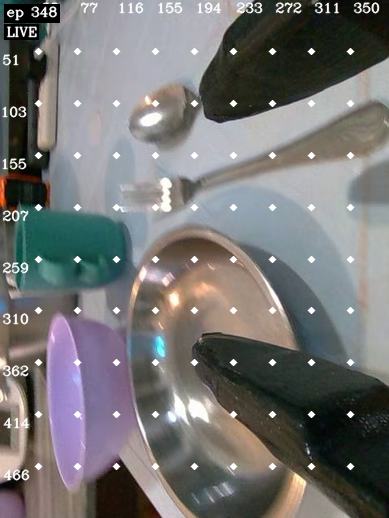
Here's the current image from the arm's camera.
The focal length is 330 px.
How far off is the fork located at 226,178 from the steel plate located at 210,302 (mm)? 79 millimeters.
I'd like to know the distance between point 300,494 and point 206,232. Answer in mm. 118 millimeters.
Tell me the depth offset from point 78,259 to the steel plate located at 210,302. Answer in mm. -65 millimeters.
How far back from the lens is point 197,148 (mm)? 230 millimeters.
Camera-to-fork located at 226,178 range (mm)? 203 millimeters.
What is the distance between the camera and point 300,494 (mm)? 123 millimeters.
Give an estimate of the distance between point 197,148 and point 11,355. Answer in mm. 376 millimeters.
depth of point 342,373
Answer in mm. 72 millimeters.
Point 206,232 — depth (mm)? 173 millimeters.
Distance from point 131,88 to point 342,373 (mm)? 339 millimeters.
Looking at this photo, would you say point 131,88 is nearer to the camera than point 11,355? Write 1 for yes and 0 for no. 1
